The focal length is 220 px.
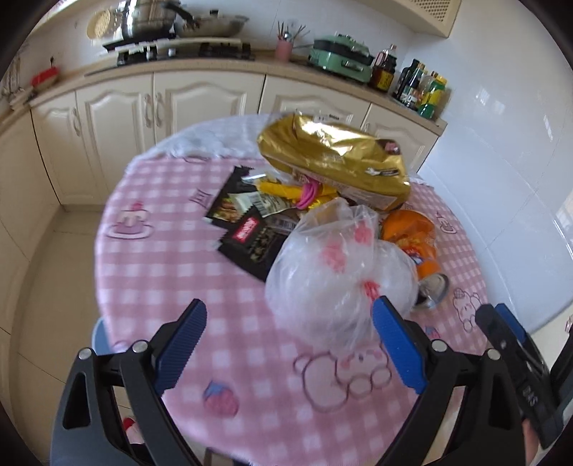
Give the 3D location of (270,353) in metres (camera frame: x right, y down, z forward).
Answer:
(-0.013, 0.080, 0.140)

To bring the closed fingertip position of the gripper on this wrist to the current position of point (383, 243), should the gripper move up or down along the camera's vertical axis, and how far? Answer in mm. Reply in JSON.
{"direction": "up", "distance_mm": 32}

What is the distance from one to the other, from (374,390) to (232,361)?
111mm

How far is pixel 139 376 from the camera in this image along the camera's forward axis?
5.0cm

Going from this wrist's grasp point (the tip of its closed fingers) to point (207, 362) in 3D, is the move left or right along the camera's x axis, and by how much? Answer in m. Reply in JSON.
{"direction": "left", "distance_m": 0.054}

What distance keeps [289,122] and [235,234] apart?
11.0cm

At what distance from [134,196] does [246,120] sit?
0.888 ft

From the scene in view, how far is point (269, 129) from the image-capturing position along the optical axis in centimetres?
15.4

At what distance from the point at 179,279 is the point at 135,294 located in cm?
4.1

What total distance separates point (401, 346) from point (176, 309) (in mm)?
146

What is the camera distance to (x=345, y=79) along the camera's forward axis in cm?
71.3

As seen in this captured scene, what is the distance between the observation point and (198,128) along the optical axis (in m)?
0.321

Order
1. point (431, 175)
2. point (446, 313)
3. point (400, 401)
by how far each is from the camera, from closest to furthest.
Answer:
point (400, 401), point (446, 313), point (431, 175)

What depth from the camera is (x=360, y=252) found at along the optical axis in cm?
14.1

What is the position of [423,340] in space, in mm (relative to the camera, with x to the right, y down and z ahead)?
(56, 42, 72)

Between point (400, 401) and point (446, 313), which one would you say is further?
point (446, 313)

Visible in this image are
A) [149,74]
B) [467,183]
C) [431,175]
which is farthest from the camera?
[431,175]

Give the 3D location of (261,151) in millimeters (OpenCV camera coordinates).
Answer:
(-21, -66, 154)

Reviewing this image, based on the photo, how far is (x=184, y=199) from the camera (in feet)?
0.692

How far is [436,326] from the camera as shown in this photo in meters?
0.182

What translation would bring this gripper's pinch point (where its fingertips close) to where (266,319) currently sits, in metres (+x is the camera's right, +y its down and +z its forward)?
(-0.017, 0.024, 0.026)

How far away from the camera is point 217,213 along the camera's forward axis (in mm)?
207

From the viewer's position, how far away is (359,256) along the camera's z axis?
0.140m

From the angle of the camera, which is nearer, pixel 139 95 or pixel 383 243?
pixel 383 243

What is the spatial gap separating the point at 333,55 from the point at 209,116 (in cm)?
54.5

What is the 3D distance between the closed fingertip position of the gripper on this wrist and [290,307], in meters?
0.010

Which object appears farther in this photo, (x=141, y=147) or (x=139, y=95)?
(x=141, y=147)
